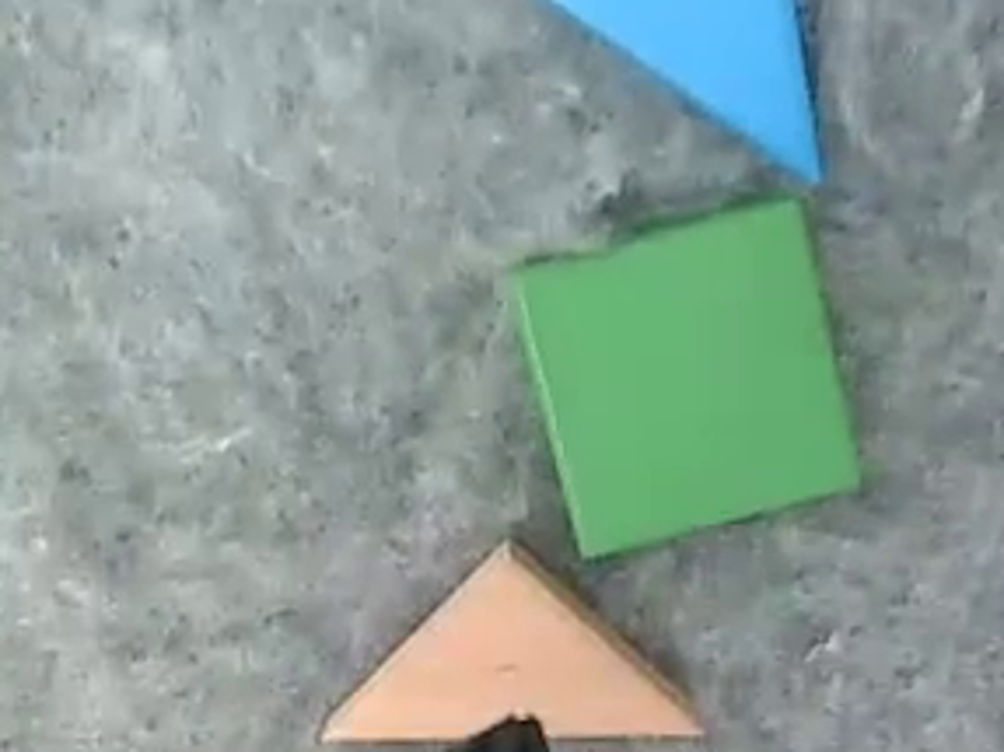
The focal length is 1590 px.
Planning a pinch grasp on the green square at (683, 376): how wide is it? about 3.5 cm
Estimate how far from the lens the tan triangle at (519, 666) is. about 20.3 cm
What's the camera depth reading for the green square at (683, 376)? about 19.2 cm
